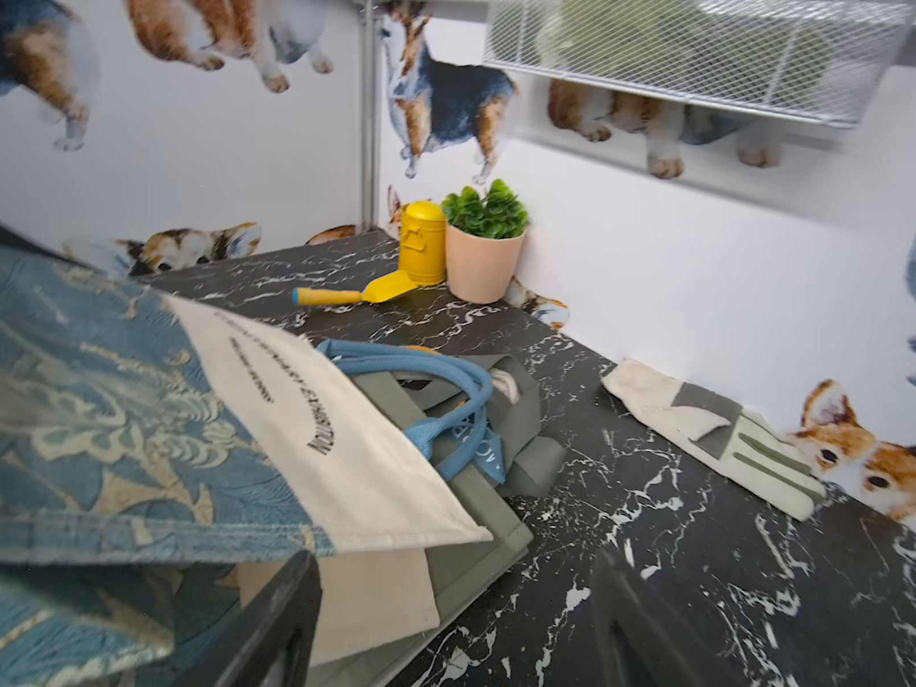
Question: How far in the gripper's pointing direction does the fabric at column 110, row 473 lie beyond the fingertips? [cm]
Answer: 4 centimeters ahead.

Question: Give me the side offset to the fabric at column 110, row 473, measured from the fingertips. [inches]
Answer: Just about 5 inches left.

